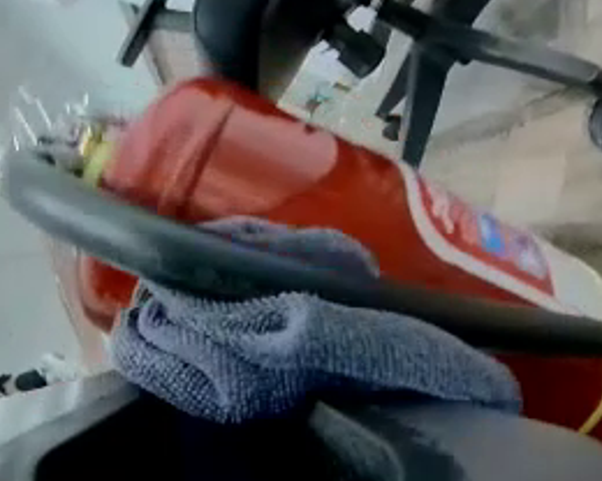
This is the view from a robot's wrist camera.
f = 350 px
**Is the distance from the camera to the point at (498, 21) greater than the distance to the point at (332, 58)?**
No.

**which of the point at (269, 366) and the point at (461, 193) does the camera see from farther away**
The point at (461, 193).

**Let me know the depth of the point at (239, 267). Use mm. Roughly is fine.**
Around 88 millimeters.

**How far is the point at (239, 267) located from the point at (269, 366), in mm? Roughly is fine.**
Around 25 millimeters.

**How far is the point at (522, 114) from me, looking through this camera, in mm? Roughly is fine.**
Around 496 millimeters.

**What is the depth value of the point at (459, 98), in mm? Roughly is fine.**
Around 690 millimeters.

